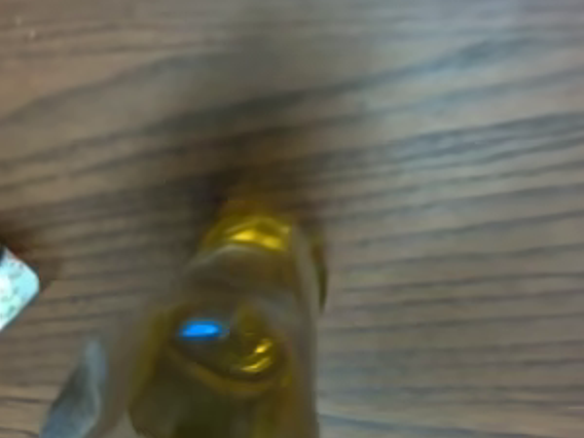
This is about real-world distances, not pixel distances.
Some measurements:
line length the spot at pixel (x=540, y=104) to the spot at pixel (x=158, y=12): 124 mm
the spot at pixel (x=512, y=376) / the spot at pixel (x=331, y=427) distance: 63 mm
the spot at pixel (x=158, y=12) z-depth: 206 mm
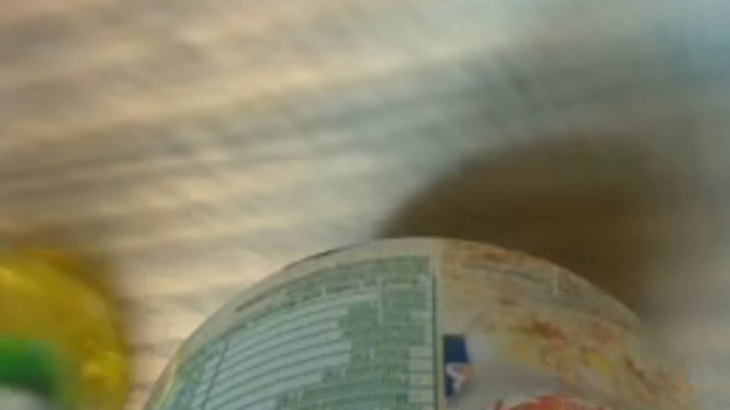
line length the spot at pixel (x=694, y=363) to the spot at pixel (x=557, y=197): 34 mm
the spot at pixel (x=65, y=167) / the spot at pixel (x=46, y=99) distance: 12 mm
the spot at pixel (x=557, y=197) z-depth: 142 mm
